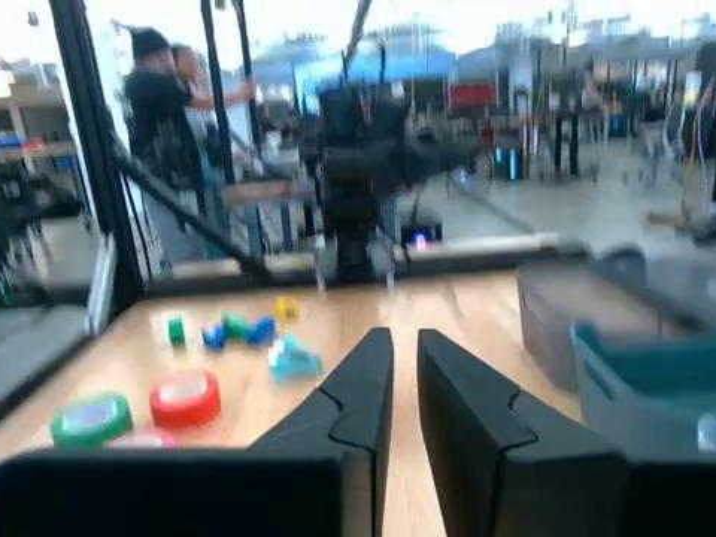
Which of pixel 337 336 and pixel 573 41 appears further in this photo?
pixel 573 41

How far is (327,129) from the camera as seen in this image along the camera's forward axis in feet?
2.118

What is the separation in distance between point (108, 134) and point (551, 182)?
4670mm

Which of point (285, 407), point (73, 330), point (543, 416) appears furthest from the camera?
point (73, 330)

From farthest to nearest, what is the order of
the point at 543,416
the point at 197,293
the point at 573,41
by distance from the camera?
1. the point at 573,41
2. the point at 197,293
3. the point at 543,416

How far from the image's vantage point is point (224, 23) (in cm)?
213.5

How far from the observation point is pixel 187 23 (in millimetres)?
2162

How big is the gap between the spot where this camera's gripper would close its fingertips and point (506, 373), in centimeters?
40.1

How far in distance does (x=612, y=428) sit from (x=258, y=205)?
184.9cm

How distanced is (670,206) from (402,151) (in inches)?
161.99

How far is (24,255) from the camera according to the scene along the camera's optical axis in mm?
835

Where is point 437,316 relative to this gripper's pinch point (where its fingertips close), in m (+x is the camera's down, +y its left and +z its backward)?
(0.044, -0.091, -0.514)

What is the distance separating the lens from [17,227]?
0.827m

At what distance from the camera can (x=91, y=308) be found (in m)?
0.688

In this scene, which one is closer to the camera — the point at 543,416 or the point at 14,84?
the point at 543,416

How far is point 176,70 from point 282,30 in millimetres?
515

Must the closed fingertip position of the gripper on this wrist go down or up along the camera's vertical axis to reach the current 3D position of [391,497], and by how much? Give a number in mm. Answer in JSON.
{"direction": "down", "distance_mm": 139}

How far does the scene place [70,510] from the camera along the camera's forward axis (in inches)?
1.35

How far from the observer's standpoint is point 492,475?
0.064 metres

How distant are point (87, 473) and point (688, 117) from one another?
494.4 centimetres

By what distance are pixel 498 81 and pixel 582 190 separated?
128.9cm

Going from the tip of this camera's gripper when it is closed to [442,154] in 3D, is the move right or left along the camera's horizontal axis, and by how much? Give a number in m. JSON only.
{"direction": "right", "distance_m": 0.090}

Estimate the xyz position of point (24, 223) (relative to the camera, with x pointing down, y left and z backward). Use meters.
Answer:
(-0.080, 0.587, -0.851)

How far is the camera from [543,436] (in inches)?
2.40

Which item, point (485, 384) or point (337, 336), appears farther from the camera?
point (337, 336)

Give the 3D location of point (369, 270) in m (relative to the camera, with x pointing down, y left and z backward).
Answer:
(0.003, -0.018, -0.754)

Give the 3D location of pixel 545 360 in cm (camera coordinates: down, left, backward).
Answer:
(8.7, -17.9, -46.0)
